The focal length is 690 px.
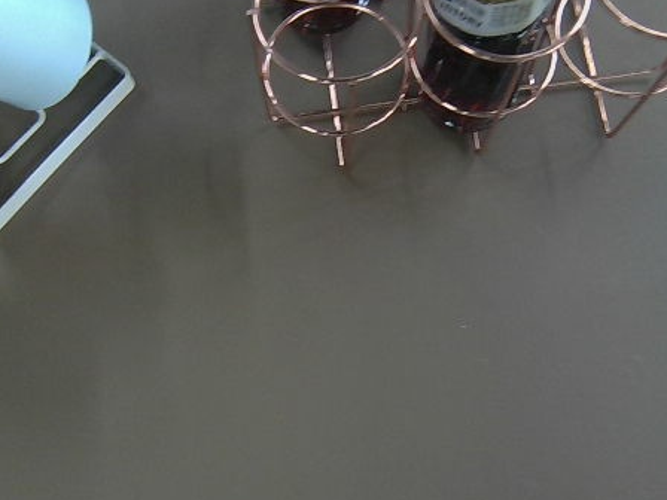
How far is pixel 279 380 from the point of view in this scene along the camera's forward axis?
1.375 ft

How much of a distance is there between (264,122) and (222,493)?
0.24 m

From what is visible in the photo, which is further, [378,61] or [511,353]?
[378,61]

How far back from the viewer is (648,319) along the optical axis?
0.43m

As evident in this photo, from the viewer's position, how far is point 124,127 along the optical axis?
1.532ft

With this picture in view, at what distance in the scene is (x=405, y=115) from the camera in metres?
0.47

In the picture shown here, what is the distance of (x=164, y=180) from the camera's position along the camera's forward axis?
45.6cm

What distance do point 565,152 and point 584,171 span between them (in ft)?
0.06

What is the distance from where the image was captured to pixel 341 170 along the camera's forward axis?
0.46 m

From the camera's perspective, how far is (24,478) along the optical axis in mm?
404

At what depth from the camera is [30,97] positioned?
0.985 ft

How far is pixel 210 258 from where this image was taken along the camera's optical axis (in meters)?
0.44

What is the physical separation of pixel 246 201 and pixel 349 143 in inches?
3.07

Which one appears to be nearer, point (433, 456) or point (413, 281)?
point (433, 456)

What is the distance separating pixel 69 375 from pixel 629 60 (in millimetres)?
422

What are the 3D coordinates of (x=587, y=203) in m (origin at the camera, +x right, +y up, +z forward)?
(0.165, 0.030, 0.449)

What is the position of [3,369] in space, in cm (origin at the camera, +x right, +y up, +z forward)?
(-20.1, -7.3, 42.2)

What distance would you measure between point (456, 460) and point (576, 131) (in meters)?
0.23

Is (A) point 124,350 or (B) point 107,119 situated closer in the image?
(A) point 124,350

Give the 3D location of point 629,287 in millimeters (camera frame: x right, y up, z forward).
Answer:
(186, -24, 433)

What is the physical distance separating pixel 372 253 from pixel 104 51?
0.23m
